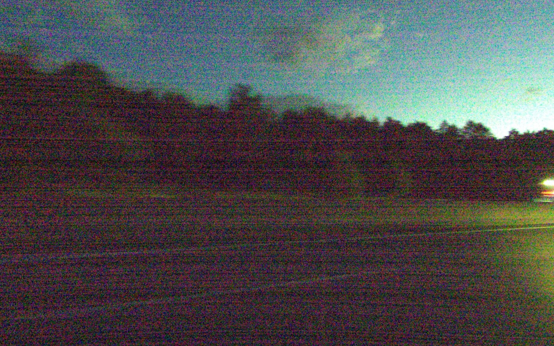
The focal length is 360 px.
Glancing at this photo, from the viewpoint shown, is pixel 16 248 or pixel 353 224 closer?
pixel 16 248

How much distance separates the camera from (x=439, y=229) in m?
14.7

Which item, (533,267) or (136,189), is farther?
(136,189)

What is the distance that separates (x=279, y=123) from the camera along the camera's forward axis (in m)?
70.2

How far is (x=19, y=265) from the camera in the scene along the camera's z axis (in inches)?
255

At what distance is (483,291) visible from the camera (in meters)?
5.60

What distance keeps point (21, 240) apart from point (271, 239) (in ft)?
20.2

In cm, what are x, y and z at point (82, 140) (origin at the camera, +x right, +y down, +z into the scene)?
(-1515, -240, 2819)

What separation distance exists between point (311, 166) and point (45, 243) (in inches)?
2359

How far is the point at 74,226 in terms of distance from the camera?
848 centimetres

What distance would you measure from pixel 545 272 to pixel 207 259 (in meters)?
6.65

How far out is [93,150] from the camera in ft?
93.0

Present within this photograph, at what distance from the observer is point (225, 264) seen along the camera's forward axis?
7.03 meters

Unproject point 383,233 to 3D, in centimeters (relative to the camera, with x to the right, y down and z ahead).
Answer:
(373, 207, 1280)

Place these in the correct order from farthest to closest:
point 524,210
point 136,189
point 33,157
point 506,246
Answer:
point 136,189 > point 33,157 > point 524,210 > point 506,246

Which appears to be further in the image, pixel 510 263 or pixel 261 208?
pixel 261 208

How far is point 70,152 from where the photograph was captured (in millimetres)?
27920

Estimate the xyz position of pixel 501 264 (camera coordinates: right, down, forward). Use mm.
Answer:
(4809, 1882, 7793)

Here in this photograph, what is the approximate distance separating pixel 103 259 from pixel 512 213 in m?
19.6

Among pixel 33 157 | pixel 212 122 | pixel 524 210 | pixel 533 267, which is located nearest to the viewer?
pixel 533 267

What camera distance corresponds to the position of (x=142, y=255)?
7644mm

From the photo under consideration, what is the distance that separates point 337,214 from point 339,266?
5744mm

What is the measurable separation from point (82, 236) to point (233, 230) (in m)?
3.93
